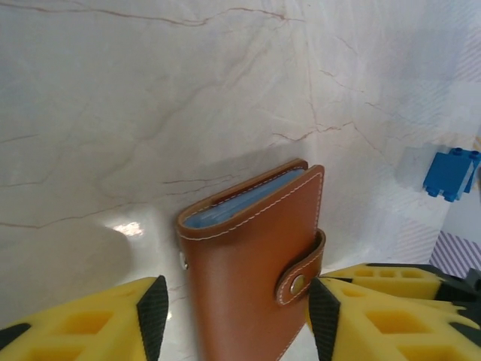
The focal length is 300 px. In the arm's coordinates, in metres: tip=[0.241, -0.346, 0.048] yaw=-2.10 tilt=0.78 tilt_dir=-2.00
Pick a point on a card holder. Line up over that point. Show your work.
Card holder: pixel (252, 256)
Spot straight below the gripper: (212, 274)
Offset right in the picture ≈ 0.018 m
Offset up in the picture ≈ -0.001 m
Picture right, in the arm's axes = (cos(yaw), sin(yaw)) = (cos(-2.10), sin(-2.10)) = (-0.505, -0.863)
Picture up, in the arm's axes = (-sin(yaw), cos(yaw)) = (0.863, -0.505)
Move = offset right × picture right + offset up × picture up = 0.018 × (-0.505, -0.863) + (-0.001) × (0.863, -0.505) = (-0.010, -0.015) m
Target = tip + move = (0.241, -0.346) + (-0.010, -0.015) = (0.231, -0.361) m
Length of the move = √((-0.010)² + (-0.015)²) = 0.018 m
Lined up to begin with (within 0.02 m)? 0.018 < 0.02, so yes
